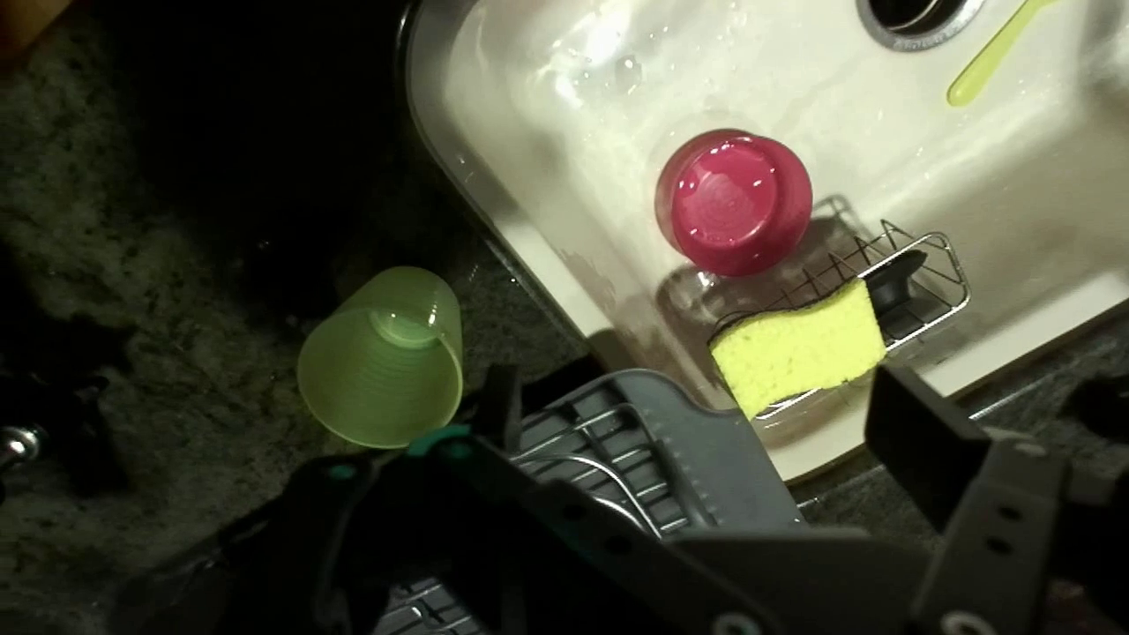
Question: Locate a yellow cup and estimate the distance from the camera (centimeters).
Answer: column 389, row 369, 31.2 cm

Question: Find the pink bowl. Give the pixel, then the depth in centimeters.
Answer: column 733, row 204, 57.8 cm

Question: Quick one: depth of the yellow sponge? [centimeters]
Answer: 46.1 cm

